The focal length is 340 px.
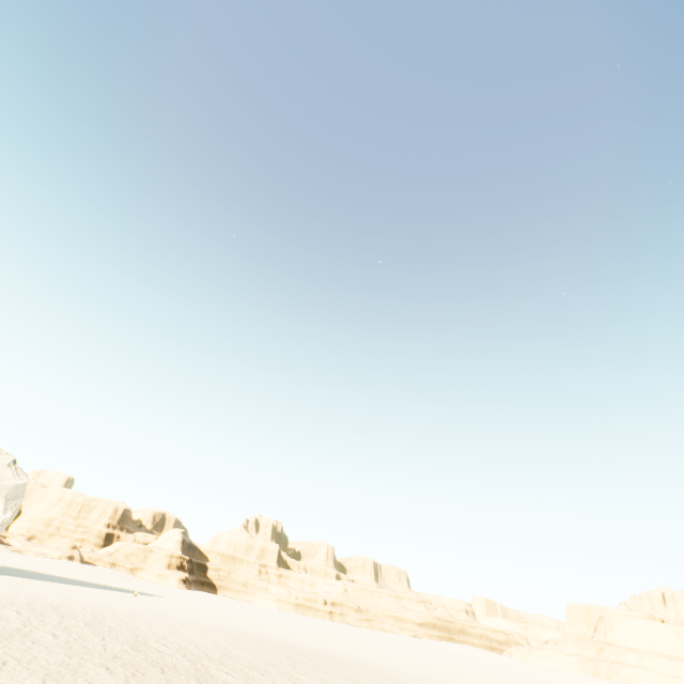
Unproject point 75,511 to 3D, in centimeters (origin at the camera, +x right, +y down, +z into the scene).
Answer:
(-6199, 3938, 7950)

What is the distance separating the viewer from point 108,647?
1019 cm

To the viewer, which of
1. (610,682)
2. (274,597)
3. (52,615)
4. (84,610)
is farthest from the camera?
(274,597)

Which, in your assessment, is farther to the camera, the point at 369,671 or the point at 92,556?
the point at 92,556

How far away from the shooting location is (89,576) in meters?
40.8

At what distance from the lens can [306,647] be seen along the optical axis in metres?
20.6

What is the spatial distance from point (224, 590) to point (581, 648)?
6842 centimetres

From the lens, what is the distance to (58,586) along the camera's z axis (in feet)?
76.3

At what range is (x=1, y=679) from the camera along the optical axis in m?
6.23

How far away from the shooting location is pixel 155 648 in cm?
1143

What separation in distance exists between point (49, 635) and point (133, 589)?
1341 inches

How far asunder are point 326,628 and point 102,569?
36.8m

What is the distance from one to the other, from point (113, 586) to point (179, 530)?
45.6m

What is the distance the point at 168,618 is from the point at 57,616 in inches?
335

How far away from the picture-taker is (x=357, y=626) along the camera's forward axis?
75.5m

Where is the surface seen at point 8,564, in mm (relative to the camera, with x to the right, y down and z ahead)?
(-30701, 20483, 31438)

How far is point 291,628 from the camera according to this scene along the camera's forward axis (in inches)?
1228

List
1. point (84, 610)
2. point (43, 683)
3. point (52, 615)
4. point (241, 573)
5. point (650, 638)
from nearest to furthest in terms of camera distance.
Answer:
1. point (43, 683)
2. point (52, 615)
3. point (84, 610)
4. point (650, 638)
5. point (241, 573)

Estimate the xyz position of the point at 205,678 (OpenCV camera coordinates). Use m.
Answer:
(-3.68, 9.08, 9.24)

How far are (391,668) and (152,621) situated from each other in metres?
13.5

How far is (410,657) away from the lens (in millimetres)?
29328

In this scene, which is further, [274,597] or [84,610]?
[274,597]

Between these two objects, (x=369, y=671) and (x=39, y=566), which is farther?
(x=39, y=566)
